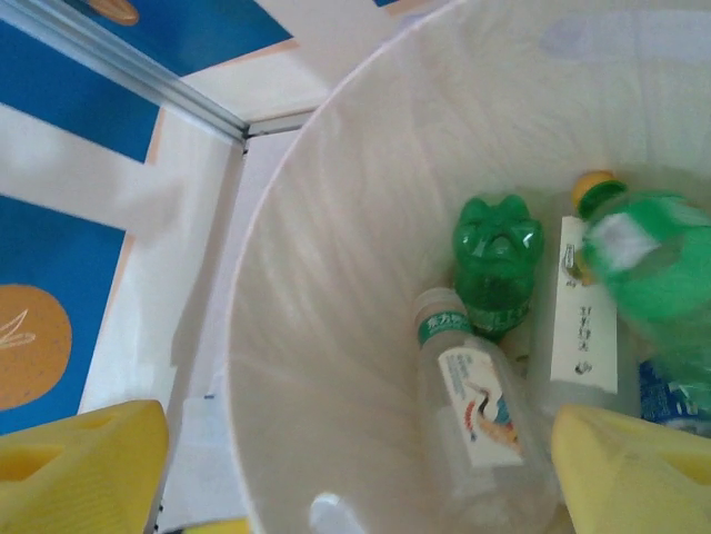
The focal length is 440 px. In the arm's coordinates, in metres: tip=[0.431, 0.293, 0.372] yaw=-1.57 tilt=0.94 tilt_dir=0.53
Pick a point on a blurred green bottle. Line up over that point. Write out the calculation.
Blurred green bottle: pixel (656, 267)
Going straight down, the gripper lands at: (542, 413)
Error right in the image ≈ 0.062 m
Error up in the image ≈ 0.069 m
Image right, in the arm's axes = (cos(yaw), sin(yaw)) = (cos(-1.57), sin(-1.57)) = (0.001, -1.000)
Image up, in the arm's axes = (-sin(yaw), cos(yaw)) = (1.000, 0.001)
Move = error right × image right + error up × image up = 0.062 × (0.001, -1.000) + 0.069 × (1.000, 0.001) = (0.069, -0.062) m
Goal = tip + move = (0.431, 0.293) + (0.069, -0.062) = (0.500, 0.231) m
Distance to move = √(0.069² + (-0.062)²) = 0.093 m
Lined up to begin with (within 0.02 m)? 0.093 ≥ 0.02, so no
